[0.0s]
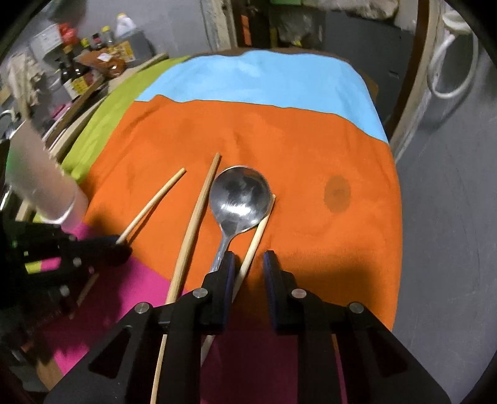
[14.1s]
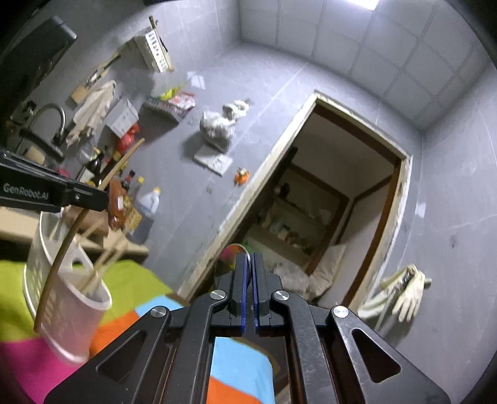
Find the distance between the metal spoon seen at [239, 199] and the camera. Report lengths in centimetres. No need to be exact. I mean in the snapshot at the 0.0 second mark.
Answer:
13 cm
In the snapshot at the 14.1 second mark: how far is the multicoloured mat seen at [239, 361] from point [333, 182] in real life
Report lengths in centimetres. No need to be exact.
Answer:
213 cm
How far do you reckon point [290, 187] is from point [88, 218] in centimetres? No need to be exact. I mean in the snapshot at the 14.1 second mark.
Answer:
202 cm
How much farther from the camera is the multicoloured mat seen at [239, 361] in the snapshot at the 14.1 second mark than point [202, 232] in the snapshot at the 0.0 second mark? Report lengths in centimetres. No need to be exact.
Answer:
20 cm
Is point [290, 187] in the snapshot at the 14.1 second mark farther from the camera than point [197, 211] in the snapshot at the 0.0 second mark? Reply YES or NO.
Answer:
YES
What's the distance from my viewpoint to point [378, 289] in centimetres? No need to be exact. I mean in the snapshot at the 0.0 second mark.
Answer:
10 cm
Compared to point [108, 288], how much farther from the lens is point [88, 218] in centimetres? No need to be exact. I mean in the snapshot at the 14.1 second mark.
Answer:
14 cm
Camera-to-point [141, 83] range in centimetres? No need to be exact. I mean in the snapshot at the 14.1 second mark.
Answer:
73 cm
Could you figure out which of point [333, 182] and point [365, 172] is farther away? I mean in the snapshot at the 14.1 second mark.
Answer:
point [333, 182]
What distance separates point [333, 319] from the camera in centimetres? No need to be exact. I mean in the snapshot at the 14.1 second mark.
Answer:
6 cm
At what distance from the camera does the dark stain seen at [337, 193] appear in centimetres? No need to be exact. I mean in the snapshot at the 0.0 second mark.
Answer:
13 cm
